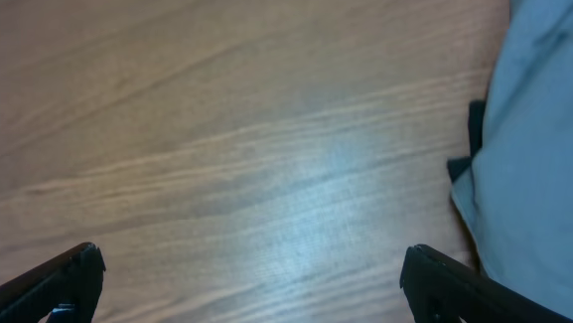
L/R of the cloth at (511, 190) w.r.t. gripper = right
sensor-to-cloth at (511, 190) distance (centimeters) = 23.3
